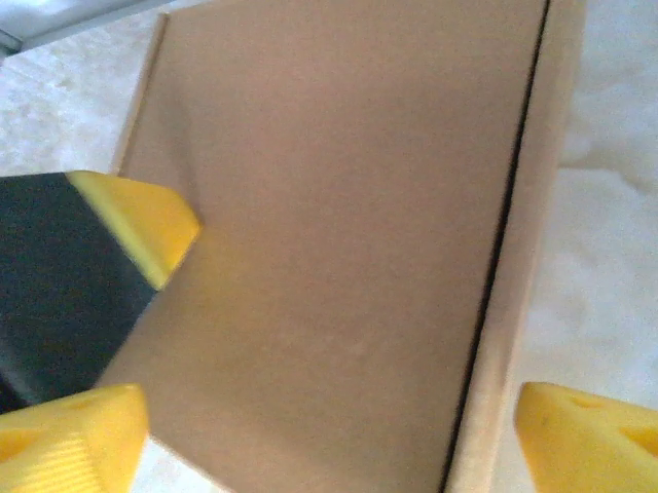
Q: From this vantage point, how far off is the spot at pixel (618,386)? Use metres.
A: 0.107 metres.
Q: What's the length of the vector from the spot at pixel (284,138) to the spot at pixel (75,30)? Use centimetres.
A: 34.3 centimetres.
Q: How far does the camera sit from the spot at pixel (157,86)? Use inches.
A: 6.0 inches.
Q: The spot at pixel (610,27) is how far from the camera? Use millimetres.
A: 126 millimetres.
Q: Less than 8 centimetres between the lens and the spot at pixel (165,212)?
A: No.
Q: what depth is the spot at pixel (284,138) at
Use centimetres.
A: 11.5 centimetres.
